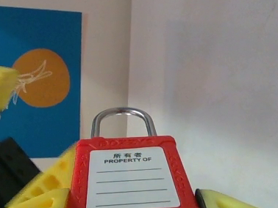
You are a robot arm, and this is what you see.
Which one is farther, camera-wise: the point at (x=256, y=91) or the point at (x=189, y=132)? For the point at (x=256, y=91) versus the point at (x=189, y=132), the deeper object is the point at (x=189, y=132).
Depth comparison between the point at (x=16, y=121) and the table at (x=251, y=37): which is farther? Between the point at (x=16, y=121) and the table at (x=251, y=37), the greater distance from the camera belongs to the point at (x=16, y=121).
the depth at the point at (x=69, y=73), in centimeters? The estimated depth of the point at (x=69, y=73) from the camera is 80.0 cm.
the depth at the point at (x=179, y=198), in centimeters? The camera is separated from the point at (x=179, y=198) by 8.3 cm.
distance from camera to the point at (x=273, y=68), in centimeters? Measured from the camera, the point at (x=273, y=68) is 25.9 cm away.
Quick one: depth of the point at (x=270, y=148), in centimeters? From the lens, the point at (x=270, y=148) is about 26.2 cm away.
